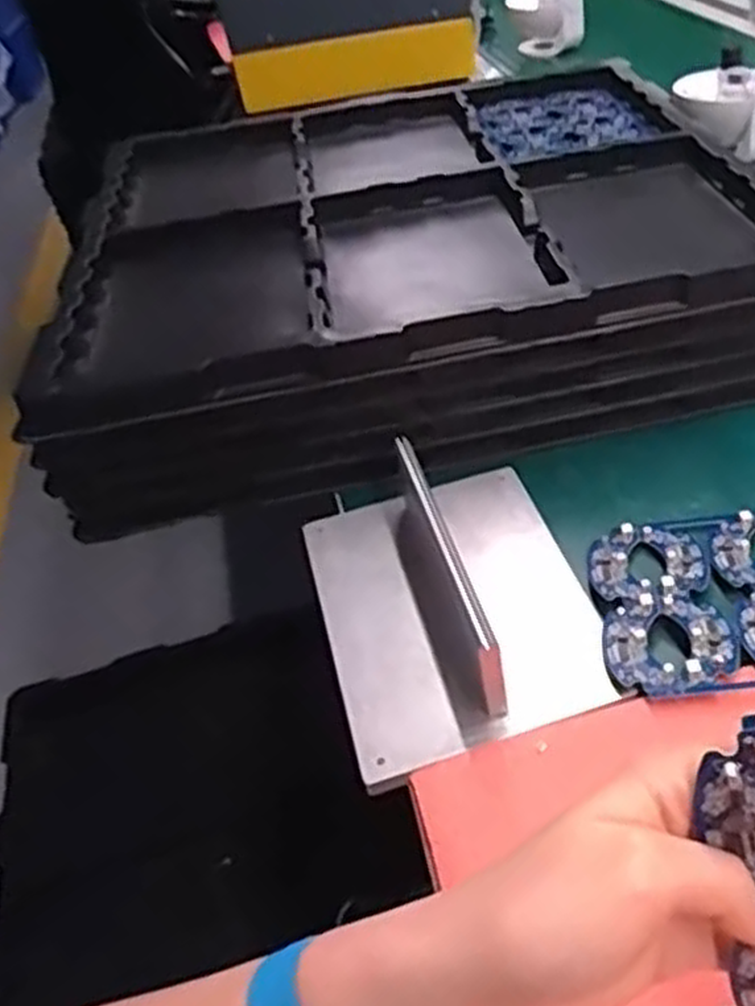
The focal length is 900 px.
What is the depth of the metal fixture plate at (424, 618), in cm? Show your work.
Opposite edges: (405, 493), (478, 745)
Real size ≈ 14.4 cm
Size in the image = √((478 − 405)² + (745 − 493)²) = 262 px
Distance from the camera = focal length × real size ÷ size in the image = 900 × 14.4 ÷ 262 = 49.5 cm
